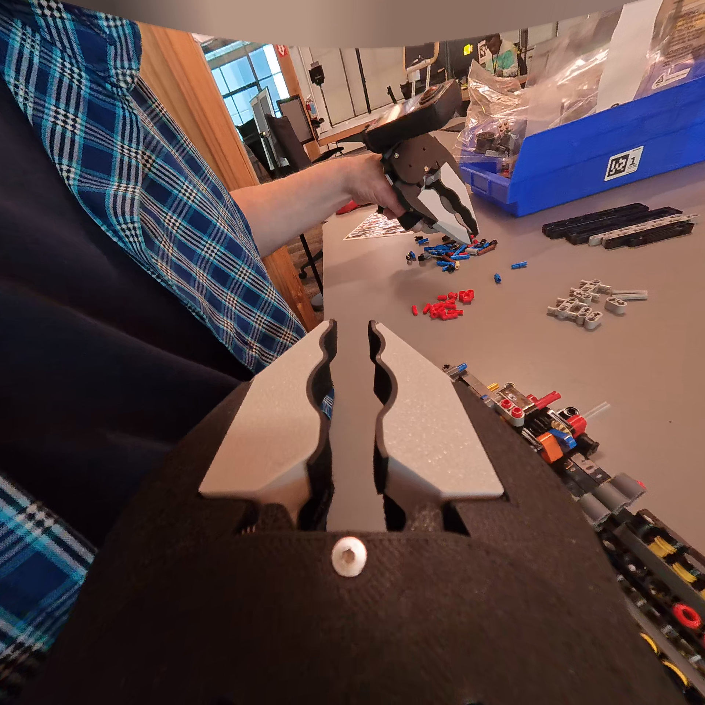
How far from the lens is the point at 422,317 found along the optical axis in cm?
32.3

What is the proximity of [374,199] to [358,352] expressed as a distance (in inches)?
8.77

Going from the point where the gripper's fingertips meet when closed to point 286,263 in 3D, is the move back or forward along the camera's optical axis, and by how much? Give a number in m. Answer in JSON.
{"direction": "forward", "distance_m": 0.628}

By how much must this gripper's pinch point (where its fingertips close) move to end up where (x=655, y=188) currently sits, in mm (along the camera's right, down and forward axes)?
(395, -199, 233)

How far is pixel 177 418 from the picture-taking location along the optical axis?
17.2 centimetres

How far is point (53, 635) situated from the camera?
0.370 ft

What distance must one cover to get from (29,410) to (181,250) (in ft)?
0.422

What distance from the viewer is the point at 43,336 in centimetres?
12.9

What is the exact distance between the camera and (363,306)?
37.7 cm

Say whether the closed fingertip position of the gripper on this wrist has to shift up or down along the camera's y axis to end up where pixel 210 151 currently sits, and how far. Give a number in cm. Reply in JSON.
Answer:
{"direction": "up", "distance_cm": 36.0}

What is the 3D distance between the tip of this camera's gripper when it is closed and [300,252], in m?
2.992

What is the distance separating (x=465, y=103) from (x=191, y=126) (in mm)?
3769

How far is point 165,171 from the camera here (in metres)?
0.208

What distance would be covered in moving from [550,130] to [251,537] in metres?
0.503

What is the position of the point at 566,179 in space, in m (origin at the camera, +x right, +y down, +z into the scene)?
(0.292, -0.236, 0.403)

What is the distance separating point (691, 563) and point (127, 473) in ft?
0.769

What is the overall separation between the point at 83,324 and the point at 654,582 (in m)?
0.259

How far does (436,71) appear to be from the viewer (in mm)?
2991

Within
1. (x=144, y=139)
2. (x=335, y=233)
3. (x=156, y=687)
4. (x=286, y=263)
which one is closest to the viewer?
(x=156, y=687)

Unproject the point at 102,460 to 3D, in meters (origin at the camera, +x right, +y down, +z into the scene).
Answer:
(-0.115, 0.050, 0.136)

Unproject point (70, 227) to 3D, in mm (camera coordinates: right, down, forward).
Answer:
(-147, -65, 154)

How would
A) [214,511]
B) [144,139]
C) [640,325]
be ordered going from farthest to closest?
[640,325]
[144,139]
[214,511]

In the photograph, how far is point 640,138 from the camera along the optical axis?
375 millimetres

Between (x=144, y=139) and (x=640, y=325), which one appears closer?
(x=144, y=139)

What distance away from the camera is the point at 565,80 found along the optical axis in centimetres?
41.9

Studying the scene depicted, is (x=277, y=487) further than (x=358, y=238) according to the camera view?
No

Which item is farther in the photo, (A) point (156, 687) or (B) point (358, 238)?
(B) point (358, 238)
